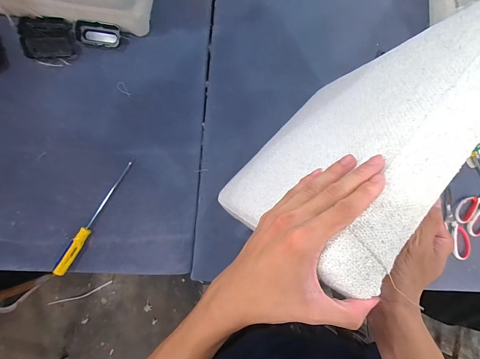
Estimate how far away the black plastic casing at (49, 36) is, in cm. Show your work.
Edges: (19, 38), (73, 38)
Actual size ~ 14.0 cm
Apparent size = 73 - 19 = 54 px
Focal length ~ 250 px
Distance = focal length * actual size / apparent size = 250 * 14.0 / 54 = 64.8 cm
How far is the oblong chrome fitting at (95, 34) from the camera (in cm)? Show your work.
Edges: (75, 31), (121, 37)
Actual size ~ 12.1 cm
Apparent size = sqrt((121 - 75)**2 + (37 - 31)**2) = 46 px
Distance = focal length * actual size / apparent size = 250 * 12.1 / 46 = 65.8 cm
